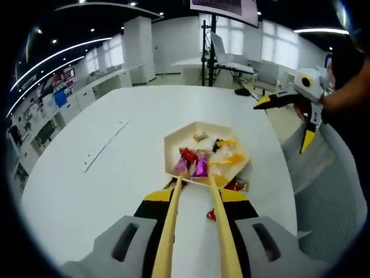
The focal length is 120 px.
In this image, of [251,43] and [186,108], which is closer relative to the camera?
[186,108]

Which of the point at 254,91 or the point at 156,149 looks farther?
the point at 254,91

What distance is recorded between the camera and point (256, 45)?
300.9cm

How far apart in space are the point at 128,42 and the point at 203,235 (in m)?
4.93

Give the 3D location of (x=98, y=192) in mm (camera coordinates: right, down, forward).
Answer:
(-246, 140, 216)

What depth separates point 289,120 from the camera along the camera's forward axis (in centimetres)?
182.9

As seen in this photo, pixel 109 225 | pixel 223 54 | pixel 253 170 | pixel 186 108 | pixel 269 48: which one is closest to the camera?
pixel 109 225

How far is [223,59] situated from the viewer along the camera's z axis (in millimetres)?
782

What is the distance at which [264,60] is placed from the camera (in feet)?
10.90

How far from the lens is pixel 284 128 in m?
1.64

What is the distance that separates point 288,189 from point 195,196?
0.759ft

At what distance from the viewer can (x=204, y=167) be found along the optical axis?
25.9cm

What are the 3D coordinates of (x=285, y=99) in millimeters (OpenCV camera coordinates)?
(222, -91, 228)

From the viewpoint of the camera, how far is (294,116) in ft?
6.41

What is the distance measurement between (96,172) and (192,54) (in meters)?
4.73

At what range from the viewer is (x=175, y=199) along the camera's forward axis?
0.09 meters

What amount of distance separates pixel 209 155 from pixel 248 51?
15.332ft

